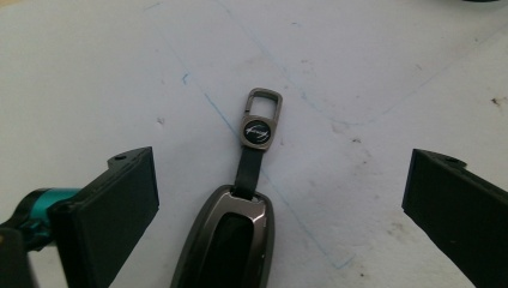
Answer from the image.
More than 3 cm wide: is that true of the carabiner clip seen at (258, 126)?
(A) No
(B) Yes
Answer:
A
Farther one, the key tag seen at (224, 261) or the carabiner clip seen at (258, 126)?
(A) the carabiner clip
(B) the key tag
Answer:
A
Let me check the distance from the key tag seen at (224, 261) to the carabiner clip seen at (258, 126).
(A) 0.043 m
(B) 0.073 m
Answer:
B
